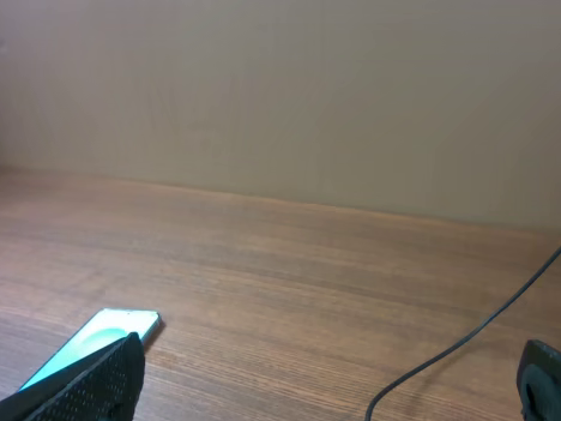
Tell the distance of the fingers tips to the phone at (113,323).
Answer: About 35.8 centimeters.
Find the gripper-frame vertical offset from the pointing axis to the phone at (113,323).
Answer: Down 18.0 centimeters.
